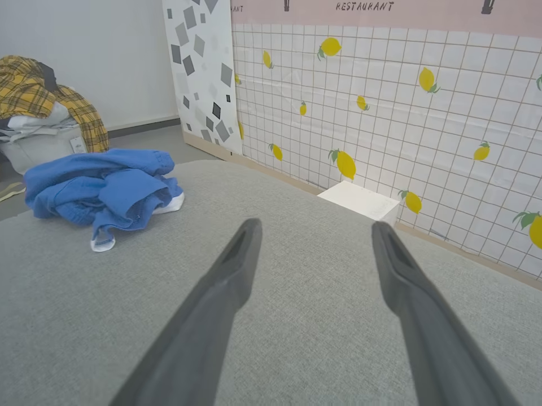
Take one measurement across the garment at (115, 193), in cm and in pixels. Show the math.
Physical size ~ 17.2 cm
Edge pixels: (40, 218), (167, 177)
Size in pixels = sqrt((167 - 40)**2 + (218 - 177)**2) = 133 px
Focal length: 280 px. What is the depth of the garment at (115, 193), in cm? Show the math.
Distance from the camera = focal length * physical size / size in pixels = 280 * 17.2 / 133 = 36.2 cm
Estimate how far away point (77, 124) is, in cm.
118.5
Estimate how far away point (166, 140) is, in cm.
172.2
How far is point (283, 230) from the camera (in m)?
0.357
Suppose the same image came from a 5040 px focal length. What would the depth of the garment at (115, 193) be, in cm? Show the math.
Distance from the camera = focal length * physical size / size in pixels = 5040 * 17.2 / 133 = 651.8 cm
